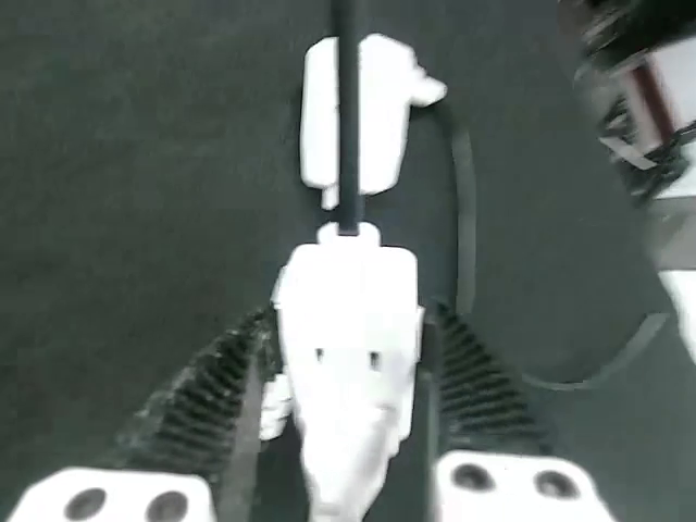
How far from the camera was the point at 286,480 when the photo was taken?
178 millimetres

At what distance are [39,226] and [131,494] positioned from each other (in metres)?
0.103

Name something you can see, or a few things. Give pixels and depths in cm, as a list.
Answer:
- white socket block (348, 371): 11.9 cm

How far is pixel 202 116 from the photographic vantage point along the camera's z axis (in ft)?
0.542

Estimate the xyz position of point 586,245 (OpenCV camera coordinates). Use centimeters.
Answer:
(12.1, -0.5, 24.5)

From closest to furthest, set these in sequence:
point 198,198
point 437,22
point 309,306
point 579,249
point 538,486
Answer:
point 538,486
point 309,306
point 198,198
point 437,22
point 579,249

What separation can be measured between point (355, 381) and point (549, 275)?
0.491 ft

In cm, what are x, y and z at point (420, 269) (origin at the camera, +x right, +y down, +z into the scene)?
(3.2, 0.6, 20.2)

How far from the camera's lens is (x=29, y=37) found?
144 mm

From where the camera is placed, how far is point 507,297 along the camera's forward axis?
8.76 inches

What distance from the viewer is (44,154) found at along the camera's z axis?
146 mm

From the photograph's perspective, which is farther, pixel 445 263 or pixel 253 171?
pixel 445 263

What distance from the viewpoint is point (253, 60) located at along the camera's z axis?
0.173 meters

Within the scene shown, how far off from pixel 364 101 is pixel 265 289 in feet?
0.236

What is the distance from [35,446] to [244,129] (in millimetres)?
117

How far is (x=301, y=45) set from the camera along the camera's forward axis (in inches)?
7.10

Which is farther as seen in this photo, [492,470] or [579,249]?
[579,249]

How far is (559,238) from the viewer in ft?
0.777
